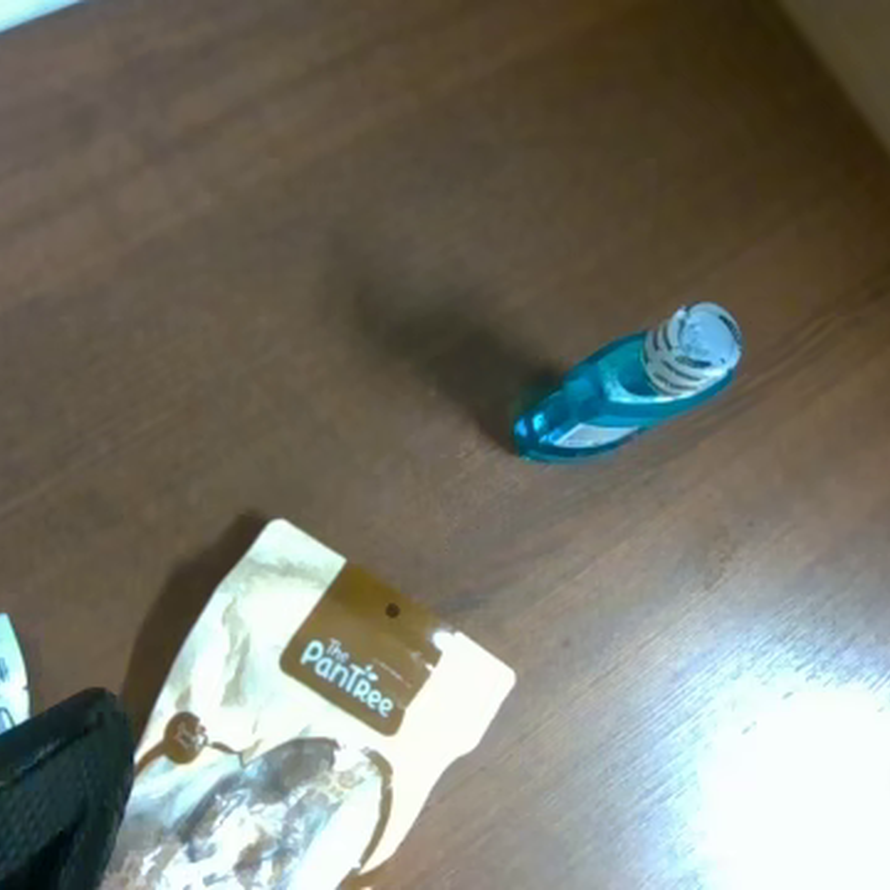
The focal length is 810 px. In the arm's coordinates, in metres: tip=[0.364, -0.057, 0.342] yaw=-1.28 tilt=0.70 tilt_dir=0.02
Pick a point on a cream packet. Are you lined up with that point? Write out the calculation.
Cream packet: at (330, 695)
Where the gripper would land if lowered vertically: (372, 659)
Offset right in the picture ≈ -0.020 m
Offset up in the picture ≈ -0.017 m
Picture right, in the arm's axes = (cos(yaw), sin(yaw)) = (cos(-1.28), sin(-1.28)) = (0.287, -0.958)
Picture up, in the arm's axes = (-sin(yaw), cos(yaw)) = (0.958, 0.287)
Move = offset right × picture right + offset up × picture up = -0.020 × (0.287, -0.958) + (-0.017) × (0.958, 0.287) = (-0.022, 0.014) m
Goal = tip + move = (0.364, -0.057) + (-0.022, 0.014) = (0.342, -0.043) m
Distance to move = √((-0.022)² + 0.014²) = 0.026 m
Lined up (within 0.02 m)? 0.026 ≥ 0.02, so no
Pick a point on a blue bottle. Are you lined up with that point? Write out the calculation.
Blue bottle: at (653, 374)
Where the gripper would land if lowered vertically: (372, 659)
Offset right in the picture ≈ 0.103 m
Offset up in the picture ≈ 0.118 m
Picture right, in the arm's axes = (cos(yaw), sin(yaw)) = (cos(-1.28), sin(-1.28)) = (0.287, -0.958)
Picture up, in the arm's axes = (-sin(yaw), cos(yaw)) = (0.958, 0.287)
Move = offset right × picture right + offset up × picture up = 0.103 × (0.287, -0.958) + 0.118 × (0.958, 0.287) = (0.143, -0.065) m
Goal = tip + move = (0.364, -0.057) + (0.143, -0.065) = (0.507, -0.122) m
Distance to move = √(0.143² + (-0.065)²) = 0.157 m
Lined up (within 0.02 m)? 0.157 ≥ 0.02, so no
